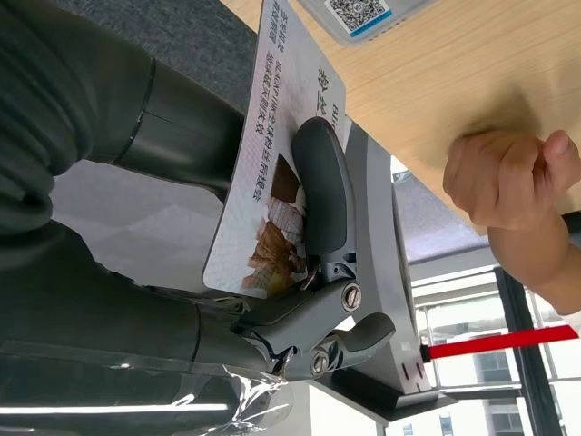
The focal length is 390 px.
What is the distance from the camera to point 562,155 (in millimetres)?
253

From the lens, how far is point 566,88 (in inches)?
10.63

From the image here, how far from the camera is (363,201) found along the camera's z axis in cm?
130.6

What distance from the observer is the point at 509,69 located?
9.89 inches

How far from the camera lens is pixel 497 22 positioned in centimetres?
21.8

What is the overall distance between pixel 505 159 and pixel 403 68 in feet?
0.342

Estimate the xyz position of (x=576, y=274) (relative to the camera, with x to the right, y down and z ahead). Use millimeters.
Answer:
(376, 75, 478)

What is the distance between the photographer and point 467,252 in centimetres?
303.0

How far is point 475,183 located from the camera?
0.988 feet

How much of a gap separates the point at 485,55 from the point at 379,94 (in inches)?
2.78

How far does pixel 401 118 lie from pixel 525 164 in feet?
0.314

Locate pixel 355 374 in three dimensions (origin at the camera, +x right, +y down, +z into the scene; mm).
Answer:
(185, 443, 1083)

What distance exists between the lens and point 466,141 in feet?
1.031

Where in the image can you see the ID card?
[271, 154]

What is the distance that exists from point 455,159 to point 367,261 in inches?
36.98
